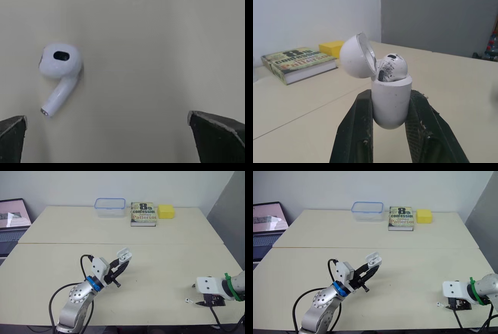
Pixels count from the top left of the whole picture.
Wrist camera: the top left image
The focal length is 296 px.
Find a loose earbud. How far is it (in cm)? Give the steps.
Location: (58, 66)
Opposite edges: (44, 113), (67, 44)
Apparent size = √((67 − 44)² + (113 − 44)²) = 73 px
Actual size ≈ 3.0 cm
Distance = focal length × actual size / apparent size = 296 × 3.0 / 73 = 12.2 cm
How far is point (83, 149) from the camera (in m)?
0.13
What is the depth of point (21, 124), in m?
0.11
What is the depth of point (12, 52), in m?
0.12
